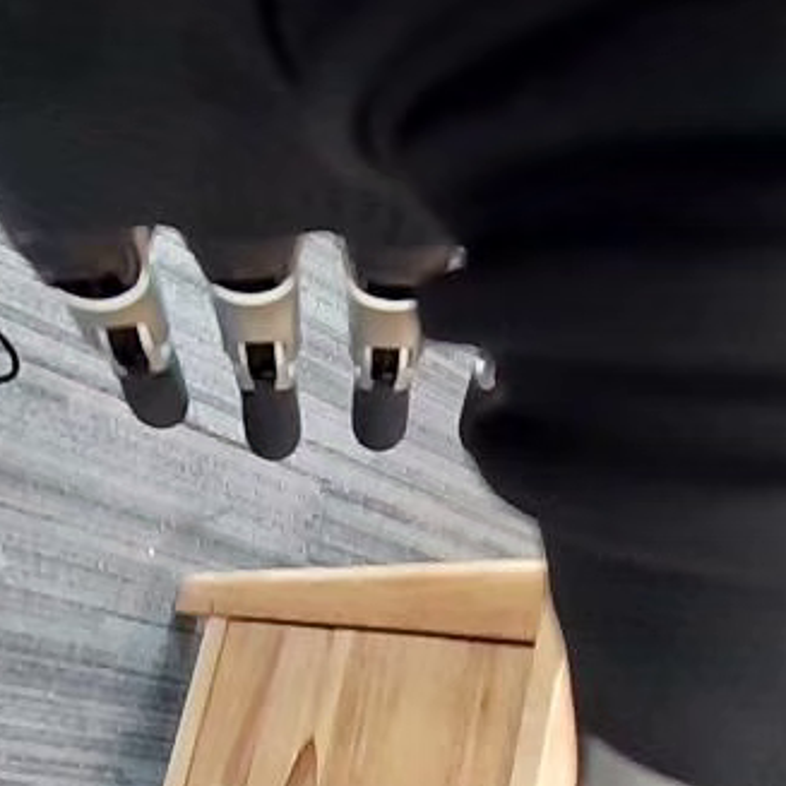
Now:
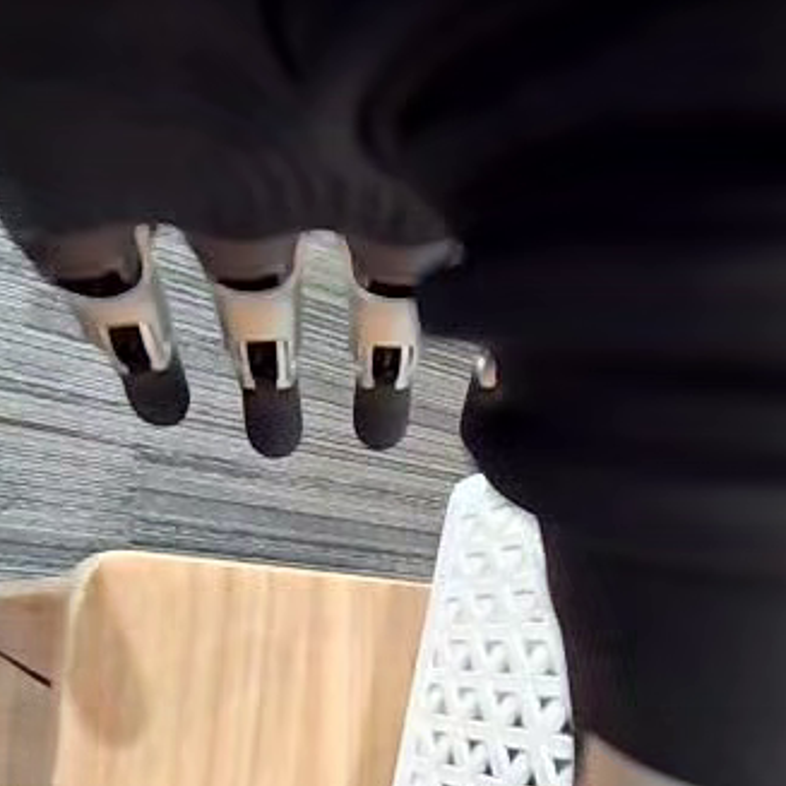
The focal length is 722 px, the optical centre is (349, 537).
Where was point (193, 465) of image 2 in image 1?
[359, 502]
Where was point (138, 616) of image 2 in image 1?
hidden
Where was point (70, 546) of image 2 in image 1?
[260, 555]
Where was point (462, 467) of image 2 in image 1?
hidden
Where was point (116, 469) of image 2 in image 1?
[303, 496]
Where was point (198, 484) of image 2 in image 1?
[360, 519]
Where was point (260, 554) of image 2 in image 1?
hidden
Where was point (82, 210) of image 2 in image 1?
on the gripper
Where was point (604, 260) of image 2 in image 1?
on the gripper
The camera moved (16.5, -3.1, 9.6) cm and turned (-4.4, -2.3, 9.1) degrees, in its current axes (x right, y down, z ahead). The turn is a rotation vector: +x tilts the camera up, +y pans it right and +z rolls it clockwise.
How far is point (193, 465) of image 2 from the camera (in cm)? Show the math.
In image 1: (359, 502)
Lens distortion: small
Without the rotation = (359, 502) rotated by (4.4, 2.3, -9.1) degrees = (378, 443)
Disparity in x = 378 − 193 = 185 px
Pixels from centre = 378 − 349 = 29 px
Depth = (focal length × move right − pixels from centre × move ahead) / disparity = (722 × 16.5 − 29 × 9.6) / 185 = (11913 − 278.4) / 185 = 11634.6 / 185 = 62.9 cm
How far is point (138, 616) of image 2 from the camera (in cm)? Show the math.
In image 1: hidden, so can't triangulate
Depth ≈ 18.6 cm
